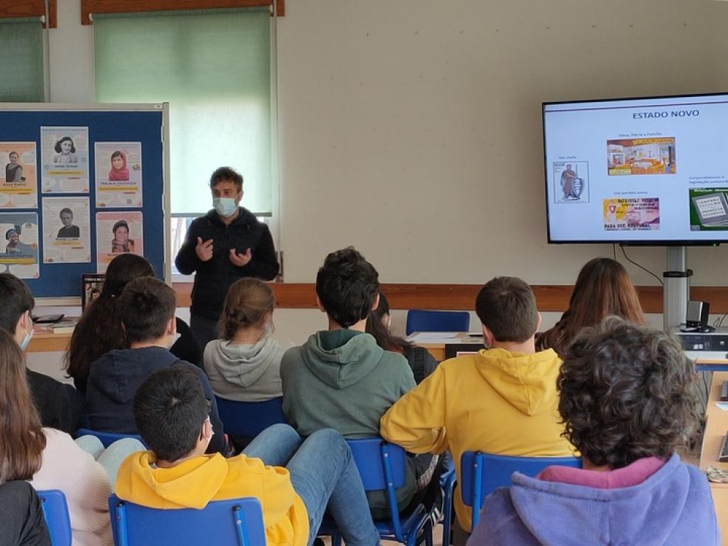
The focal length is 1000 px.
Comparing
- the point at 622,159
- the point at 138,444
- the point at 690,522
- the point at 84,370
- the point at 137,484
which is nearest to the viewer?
the point at 690,522

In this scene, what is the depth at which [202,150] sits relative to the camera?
6080mm

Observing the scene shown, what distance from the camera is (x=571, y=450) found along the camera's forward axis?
98.9 inches

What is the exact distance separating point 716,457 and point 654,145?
2.98 metres

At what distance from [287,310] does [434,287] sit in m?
0.92

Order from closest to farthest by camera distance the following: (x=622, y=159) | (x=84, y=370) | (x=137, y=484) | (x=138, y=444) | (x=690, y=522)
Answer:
(x=690, y=522), (x=137, y=484), (x=138, y=444), (x=84, y=370), (x=622, y=159)

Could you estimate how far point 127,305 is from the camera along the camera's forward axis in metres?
2.93

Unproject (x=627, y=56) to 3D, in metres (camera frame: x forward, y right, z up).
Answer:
(5.53, 1.45, 1.19)

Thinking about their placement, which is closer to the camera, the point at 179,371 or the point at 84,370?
the point at 179,371

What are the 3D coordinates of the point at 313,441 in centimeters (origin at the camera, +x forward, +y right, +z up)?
(253, -13, -43)

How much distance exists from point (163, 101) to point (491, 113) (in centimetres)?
198

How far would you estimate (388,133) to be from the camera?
19.4 ft

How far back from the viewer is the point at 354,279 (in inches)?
119

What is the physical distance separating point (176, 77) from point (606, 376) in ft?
16.5

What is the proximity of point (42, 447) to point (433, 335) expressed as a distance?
2.97 metres

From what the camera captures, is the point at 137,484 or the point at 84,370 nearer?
the point at 137,484

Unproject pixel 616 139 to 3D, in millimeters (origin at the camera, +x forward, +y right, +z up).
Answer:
(5303, 1332, 705)

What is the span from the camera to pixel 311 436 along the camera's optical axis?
2568mm

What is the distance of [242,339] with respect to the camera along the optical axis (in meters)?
3.33

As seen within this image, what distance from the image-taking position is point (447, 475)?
126 inches

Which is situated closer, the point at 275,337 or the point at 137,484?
the point at 137,484

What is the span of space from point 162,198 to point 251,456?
343cm

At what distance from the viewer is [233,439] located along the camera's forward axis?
3.26m
